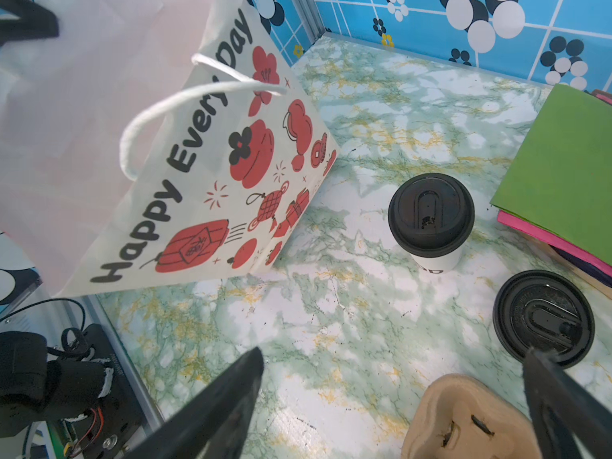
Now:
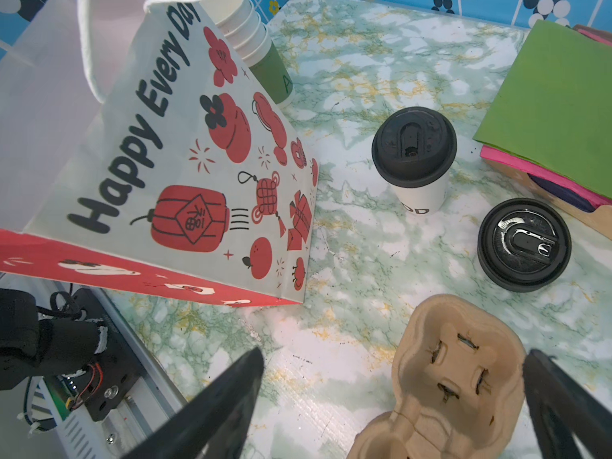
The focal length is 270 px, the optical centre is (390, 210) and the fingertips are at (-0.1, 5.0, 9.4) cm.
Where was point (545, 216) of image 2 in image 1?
[567, 293]
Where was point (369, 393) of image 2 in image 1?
out of view
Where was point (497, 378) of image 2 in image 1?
out of view
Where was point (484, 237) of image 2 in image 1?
[501, 309]
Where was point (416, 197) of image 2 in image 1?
[431, 260]
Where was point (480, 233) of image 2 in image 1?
[497, 303]
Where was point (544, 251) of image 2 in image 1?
[565, 332]
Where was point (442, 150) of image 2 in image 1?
[460, 223]
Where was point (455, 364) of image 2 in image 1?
[468, 450]
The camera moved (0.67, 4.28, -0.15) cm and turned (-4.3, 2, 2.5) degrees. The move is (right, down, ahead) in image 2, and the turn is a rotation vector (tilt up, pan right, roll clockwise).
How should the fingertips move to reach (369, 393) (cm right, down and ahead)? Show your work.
In image 1: out of view, so can't triangulate
Depth ~ 29.7 cm
Right of the camera ~ -2.3 cm
Down from the camera ~ 19.0 cm
Offset = (right, down, depth) - fingertips = (-2.3, 19.0, 29.7) - (-0.1, 5.0, 9.4) = (-2.2, 14.0, 20.3) cm
Would the fingertips close on that exact spot? no
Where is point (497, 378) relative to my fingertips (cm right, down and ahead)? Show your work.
In image 1: out of view, so can't triangulate
Depth ~ 23.6 cm
Right of the camera ~ 9.3 cm
Down from the camera ~ 13.9 cm
Offset = (right, down, depth) - fingertips = (9.3, 13.9, 23.6) - (-0.1, 5.0, 9.4) = (9.4, 8.9, 14.2) cm
Would the fingertips close on that exact spot? no
